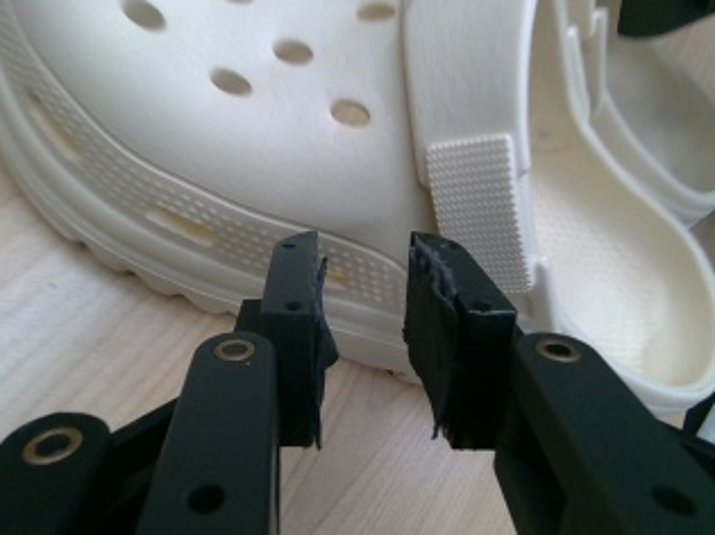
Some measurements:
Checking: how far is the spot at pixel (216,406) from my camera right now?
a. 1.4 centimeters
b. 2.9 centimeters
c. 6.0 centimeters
c
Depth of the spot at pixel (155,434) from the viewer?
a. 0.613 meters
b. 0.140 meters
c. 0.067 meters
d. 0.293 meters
c
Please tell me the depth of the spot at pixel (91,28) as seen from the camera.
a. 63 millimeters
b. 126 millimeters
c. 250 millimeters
b
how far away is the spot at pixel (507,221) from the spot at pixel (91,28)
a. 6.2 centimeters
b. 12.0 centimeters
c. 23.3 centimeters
b
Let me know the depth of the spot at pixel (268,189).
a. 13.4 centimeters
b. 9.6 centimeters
a
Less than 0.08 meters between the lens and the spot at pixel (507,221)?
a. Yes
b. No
b
